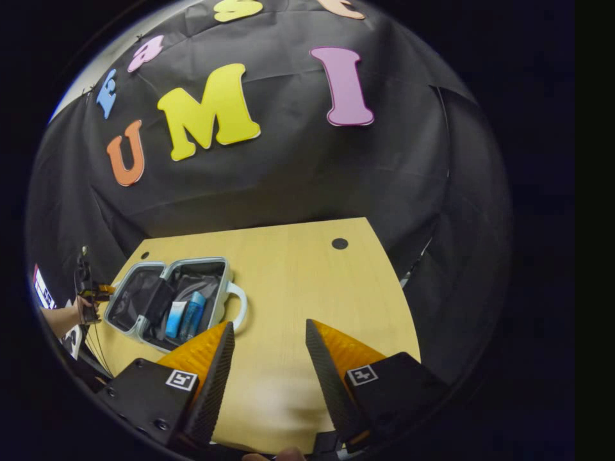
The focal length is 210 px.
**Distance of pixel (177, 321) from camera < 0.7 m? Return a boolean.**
True

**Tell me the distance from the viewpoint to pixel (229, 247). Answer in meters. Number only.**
0.713

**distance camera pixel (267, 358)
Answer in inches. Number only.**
14.5

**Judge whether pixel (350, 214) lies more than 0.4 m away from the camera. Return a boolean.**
True

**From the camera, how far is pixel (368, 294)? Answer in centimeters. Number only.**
50.9

